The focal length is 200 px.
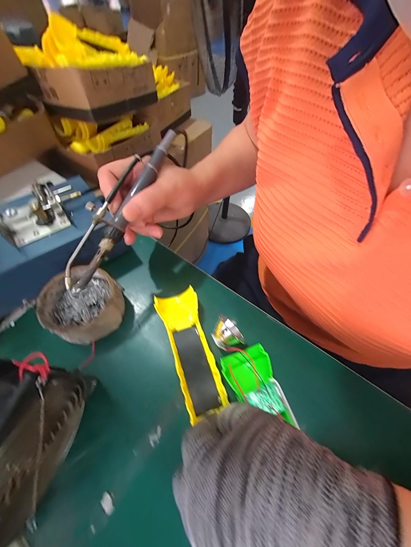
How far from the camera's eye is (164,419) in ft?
0.701

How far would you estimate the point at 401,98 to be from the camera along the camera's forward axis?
13.2cm

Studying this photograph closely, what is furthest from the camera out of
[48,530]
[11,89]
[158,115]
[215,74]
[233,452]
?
[215,74]

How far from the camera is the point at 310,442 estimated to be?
0.122 metres

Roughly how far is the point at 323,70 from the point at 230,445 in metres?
0.284

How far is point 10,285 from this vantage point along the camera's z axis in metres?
0.235

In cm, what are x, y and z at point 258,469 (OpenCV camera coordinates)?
(2.9, 10.9, 11.2)

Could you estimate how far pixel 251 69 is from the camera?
244mm

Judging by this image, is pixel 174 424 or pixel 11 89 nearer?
pixel 174 424

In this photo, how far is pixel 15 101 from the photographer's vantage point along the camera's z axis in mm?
399

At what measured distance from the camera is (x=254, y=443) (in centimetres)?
12.4

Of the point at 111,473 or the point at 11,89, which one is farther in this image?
the point at 11,89

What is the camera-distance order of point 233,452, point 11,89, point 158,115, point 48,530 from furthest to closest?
point 158,115 → point 11,89 → point 48,530 → point 233,452

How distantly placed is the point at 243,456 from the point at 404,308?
0.520 feet

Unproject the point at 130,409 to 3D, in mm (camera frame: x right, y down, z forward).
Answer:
(-79, 145, 214)

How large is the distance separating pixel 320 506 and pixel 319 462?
0.017 meters

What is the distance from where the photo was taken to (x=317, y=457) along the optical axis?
0.372 feet

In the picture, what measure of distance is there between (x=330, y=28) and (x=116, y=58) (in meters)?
0.433

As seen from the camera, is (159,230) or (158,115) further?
(158,115)

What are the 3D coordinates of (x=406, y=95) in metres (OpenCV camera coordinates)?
(0.129, -0.114, 0.130)

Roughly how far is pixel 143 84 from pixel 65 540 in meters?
0.698

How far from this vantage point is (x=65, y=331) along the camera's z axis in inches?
8.46

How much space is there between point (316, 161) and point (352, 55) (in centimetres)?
6.6
